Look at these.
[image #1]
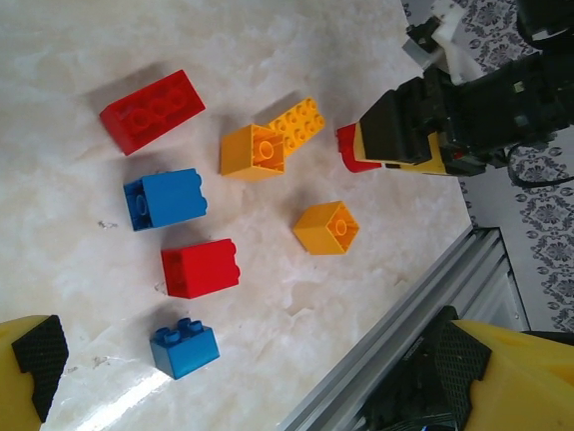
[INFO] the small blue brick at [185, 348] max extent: 4.1 centimeters
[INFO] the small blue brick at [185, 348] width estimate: 2.8 centimeters
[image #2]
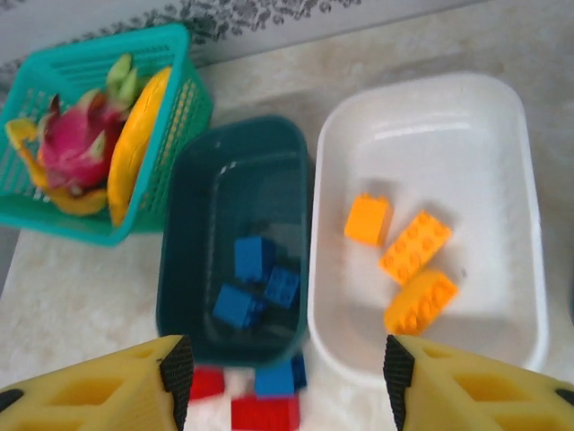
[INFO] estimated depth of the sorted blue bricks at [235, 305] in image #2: 35.4 centimeters
